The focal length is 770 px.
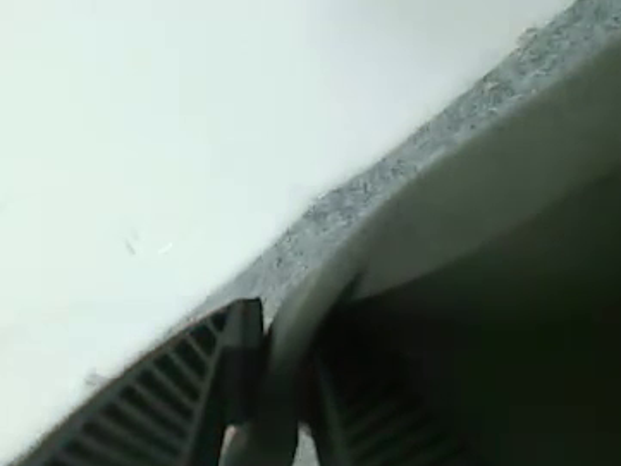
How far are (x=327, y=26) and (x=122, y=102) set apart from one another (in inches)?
3.05

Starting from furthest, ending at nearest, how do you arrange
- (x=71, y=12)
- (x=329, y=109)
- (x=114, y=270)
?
(x=114, y=270) → (x=329, y=109) → (x=71, y=12)

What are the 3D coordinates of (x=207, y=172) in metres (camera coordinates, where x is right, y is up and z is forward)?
(-0.042, 0.024, 0.311)

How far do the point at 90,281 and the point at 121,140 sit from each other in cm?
8.3

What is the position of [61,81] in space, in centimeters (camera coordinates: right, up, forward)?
(-8.5, 5.1, 26.2)

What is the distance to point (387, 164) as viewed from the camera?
314 mm

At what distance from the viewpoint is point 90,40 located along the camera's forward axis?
25.2 cm

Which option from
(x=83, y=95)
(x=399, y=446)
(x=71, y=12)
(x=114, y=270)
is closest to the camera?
(x=399, y=446)

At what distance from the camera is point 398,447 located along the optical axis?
0.099 m

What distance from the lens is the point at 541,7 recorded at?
283 mm

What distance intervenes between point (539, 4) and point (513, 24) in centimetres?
1.2

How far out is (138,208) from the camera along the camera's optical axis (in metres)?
0.318

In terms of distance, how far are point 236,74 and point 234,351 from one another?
17.5cm

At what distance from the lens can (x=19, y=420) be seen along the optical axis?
1.360 ft

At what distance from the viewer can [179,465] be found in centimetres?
9.5

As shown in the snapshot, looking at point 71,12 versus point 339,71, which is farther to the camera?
point 339,71

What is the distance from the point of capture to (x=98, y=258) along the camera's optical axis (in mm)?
335

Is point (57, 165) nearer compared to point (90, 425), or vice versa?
point (90, 425)

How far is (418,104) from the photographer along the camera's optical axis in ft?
1.000

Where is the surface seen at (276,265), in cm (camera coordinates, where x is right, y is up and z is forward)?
(-1.5, -1.4, 33.8)

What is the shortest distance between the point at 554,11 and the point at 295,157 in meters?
0.114

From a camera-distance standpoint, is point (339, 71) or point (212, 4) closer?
point (212, 4)
